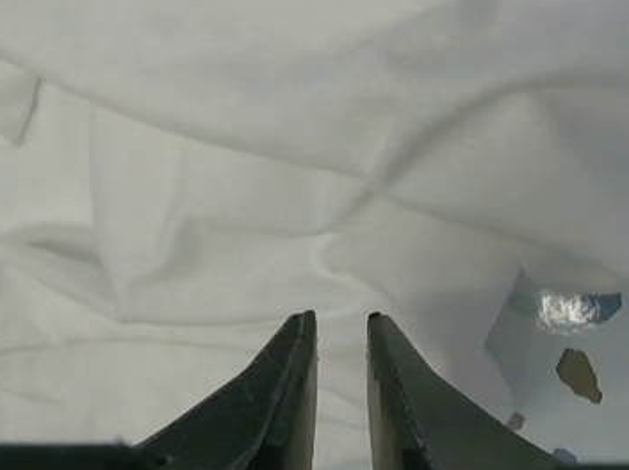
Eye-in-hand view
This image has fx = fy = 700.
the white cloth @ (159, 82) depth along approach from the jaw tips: 9 centimetres
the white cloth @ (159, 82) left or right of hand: Left
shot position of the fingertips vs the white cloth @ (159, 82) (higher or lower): Lower
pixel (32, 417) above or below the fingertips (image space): Below
